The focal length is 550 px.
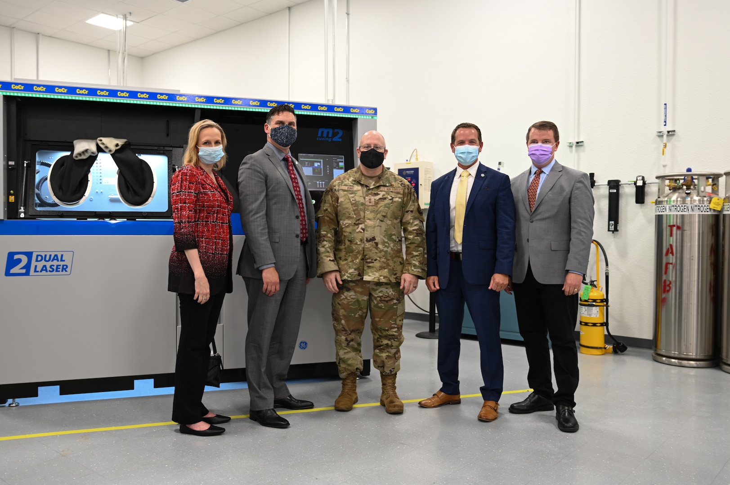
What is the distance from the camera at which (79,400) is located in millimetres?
3455

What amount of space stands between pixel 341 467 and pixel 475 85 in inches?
193

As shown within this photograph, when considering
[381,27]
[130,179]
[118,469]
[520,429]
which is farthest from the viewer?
[381,27]

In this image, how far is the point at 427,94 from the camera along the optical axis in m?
6.66

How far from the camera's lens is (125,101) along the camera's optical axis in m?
3.61

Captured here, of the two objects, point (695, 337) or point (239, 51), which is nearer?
point (695, 337)

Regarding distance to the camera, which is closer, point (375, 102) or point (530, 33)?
point (530, 33)

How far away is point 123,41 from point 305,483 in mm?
8513

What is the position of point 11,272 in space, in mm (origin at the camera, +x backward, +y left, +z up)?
(-3221, 2070, -175)

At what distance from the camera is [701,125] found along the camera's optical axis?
4770 millimetres

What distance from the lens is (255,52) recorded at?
333 inches

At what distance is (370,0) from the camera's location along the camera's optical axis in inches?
282

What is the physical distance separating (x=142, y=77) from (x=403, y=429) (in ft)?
31.4

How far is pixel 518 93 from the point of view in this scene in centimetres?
587

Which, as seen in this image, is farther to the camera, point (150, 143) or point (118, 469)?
point (150, 143)

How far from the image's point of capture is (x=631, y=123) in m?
5.14

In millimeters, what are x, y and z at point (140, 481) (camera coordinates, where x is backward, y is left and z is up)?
(-2246, 919, -977)

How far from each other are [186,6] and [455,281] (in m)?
6.70

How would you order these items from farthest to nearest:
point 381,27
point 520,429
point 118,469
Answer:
point 381,27 → point 520,429 → point 118,469

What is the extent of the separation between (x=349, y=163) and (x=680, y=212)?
277 cm

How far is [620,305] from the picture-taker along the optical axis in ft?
17.3

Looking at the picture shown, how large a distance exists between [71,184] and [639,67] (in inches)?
192

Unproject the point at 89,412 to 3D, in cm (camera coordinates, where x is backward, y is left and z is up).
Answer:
(-322, 161, -99)
